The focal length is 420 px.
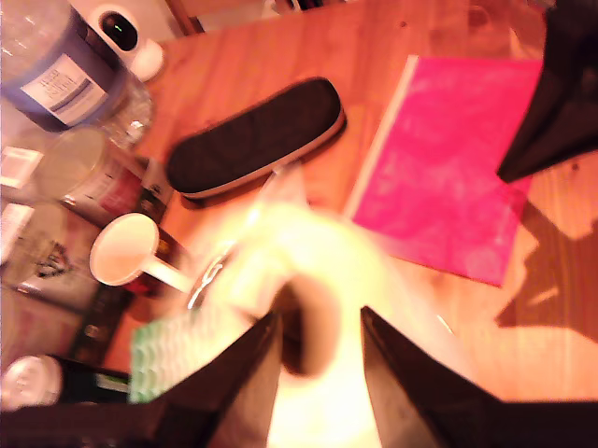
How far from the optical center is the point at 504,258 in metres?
0.38

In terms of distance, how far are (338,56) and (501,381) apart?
45.2 cm

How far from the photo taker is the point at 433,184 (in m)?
0.44

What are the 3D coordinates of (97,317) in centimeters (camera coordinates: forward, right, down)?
(48.5, -23.7, 10.1)

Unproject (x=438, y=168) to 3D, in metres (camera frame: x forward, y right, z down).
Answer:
(0.450, 0.142, -0.065)

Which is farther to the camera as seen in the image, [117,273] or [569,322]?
[117,273]

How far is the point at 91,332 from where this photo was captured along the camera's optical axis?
47.9 cm

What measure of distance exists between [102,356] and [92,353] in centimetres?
1.4

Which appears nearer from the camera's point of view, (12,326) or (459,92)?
(12,326)

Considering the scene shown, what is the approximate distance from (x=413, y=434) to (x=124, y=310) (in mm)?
500

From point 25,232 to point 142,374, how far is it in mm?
201

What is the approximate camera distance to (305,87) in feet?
1.71

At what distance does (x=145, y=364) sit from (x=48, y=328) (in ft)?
0.35

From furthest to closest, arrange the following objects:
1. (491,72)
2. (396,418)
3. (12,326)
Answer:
(491,72), (12,326), (396,418)

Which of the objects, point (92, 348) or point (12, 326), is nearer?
point (12, 326)

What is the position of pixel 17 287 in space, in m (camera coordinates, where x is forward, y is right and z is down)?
(0.431, -0.292, 0.059)

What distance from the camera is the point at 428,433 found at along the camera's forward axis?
7.5cm

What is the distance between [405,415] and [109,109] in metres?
0.63

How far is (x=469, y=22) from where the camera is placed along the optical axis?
529 mm

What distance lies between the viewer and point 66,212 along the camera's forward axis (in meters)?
0.46

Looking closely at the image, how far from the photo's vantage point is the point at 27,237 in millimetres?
458

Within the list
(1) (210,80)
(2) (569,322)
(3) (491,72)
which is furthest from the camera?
(1) (210,80)

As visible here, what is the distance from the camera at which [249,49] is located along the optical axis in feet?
2.20
